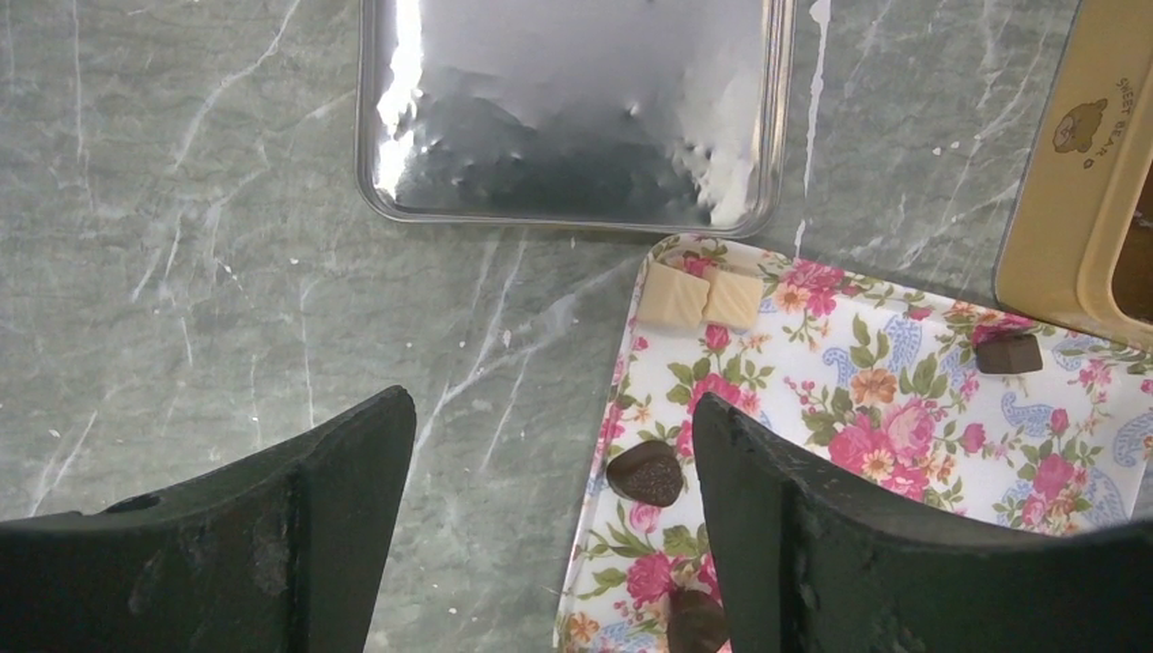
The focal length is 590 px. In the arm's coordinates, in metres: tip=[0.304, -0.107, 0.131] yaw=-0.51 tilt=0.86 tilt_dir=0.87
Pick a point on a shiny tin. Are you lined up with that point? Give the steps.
Shiny tin: at (562, 114)
Spot straight below the gripper: (506, 355)
Offset right in the image ≈ 0.023 m
Offset up in the image ≈ 0.107 m
Image right, in the arm's axes = (cos(yaw), sin(yaw)) = (cos(-0.51), sin(-0.51)) = (0.873, -0.488)
Image up, in the arm's axes = (-sin(yaw), cos(yaw)) = (0.488, 0.873)
Move = offset right × image right + offset up × image up = 0.023 × (0.873, -0.488) + 0.107 × (0.488, 0.873) = (0.072, 0.082) m
New position = tip + move = (0.304, -0.107) + (0.072, 0.082) = (0.376, -0.025) m
Length of the move = √(0.072² + 0.082²) = 0.109 m
Lined up (within 0.02 m)? 0.109 ≥ 0.02, so no
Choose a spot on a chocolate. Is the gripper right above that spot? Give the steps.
Chocolate: at (646, 479)
Spot straight below the gripper: (506, 355)
Offset right in the image ≈ 0.062 m
Offset up in the image ≈ -0.055 m
Image right, in the arm's axes = (cos(yaw), sin(yaw)) = (cos(-0.51), sin(-0.51)) = (0.873, -0.488)
Image up, in the arm's axes = (-sin(yaw), cos(yaw)) = (0.488, 0.873)
Move = offset right × image right + offset up × image up = 0.062 × (0.873, -0.488) + (-0.055) × (0.488, 0.873) = (0.027, -0.078) m
New position = tip + move = (0.304, -0.107) + (0.027, -0.078) = (0.331, -0.185) m
Length of the move = √(0.027² + (-0.078)²) = 0.083 m
Lined up (within 0.02 m)? 0.083 ≥ 0.02, so no
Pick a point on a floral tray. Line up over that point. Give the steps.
Floral tray: at (1019, 449)
Spot straight below the gripper: (506, 355)
Offset right in the image ≈ 0.273 m
Offset up in the image ≈ -0.051 m
Image right, in the arm's axes = (cos(yaw), sin(yaw)) = (cos(-0.51), sin(-0.51)) = (0.873, -0.488)
Image up, in the arm's axes = (-sin(yaw), cos(yaw)) = (0.488, 0.873)
Move = offset right × image right + offset up × image up = 0.273 × (0.873, -0.488) + (-0.051) × (0.488, 0.873) = (0.213, -0.178) m
New position = tip + move = (0.304, -0.107) + (0.213, -0.178) = (0.517, -0.285) m
Length of the move = √(0.213² + (-0.178)²) = 0.278 m
Lined up to begin with (within 0.02 m)? 0.278 ≥ 0.02, so no
